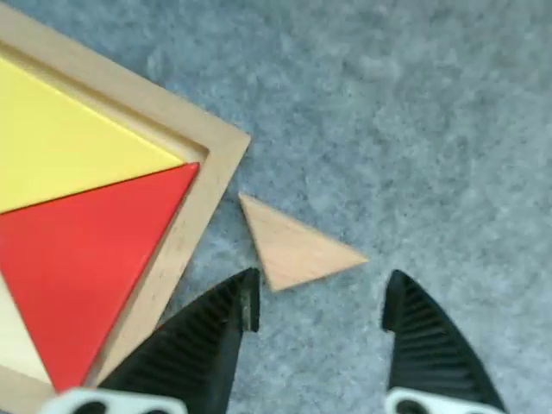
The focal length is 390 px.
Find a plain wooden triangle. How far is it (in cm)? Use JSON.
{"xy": [292, 246], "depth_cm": 12.5}
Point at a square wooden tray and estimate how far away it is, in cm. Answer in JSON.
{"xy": [219, 169], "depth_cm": 12.0}
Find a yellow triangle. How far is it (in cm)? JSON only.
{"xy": [69, 147], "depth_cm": 11.7}
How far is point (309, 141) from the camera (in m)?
0.127
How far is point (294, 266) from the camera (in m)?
0.126
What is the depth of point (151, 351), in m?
0.087
